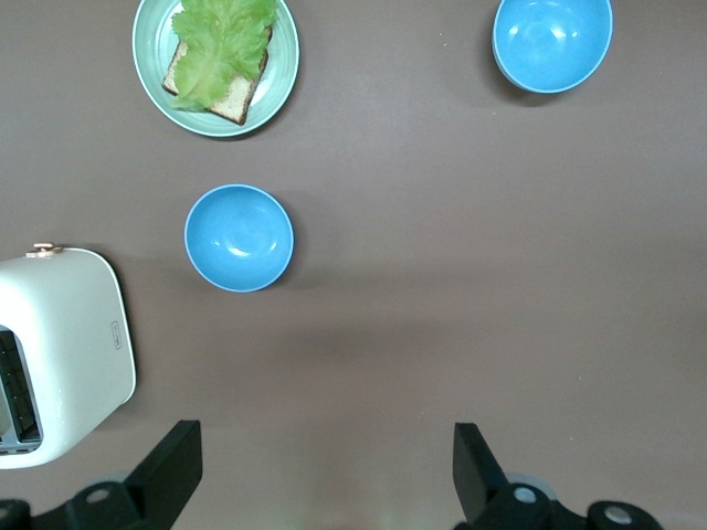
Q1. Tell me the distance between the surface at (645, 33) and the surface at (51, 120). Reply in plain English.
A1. That's roughly 75.9 cm.

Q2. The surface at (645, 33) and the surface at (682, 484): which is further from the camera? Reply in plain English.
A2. The surface at (682, 484) is further away.

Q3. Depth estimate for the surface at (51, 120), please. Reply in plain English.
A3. Around 54.9 cm.

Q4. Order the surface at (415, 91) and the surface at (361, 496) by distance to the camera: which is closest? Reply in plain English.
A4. the surface at (415, 91)

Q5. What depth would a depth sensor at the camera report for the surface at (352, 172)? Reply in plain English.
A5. Close to 56.2 cm.

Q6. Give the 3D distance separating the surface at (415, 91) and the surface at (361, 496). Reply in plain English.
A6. About 59.5 cm, straight-line.

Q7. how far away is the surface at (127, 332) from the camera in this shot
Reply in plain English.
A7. The depth is 59.3 cm.

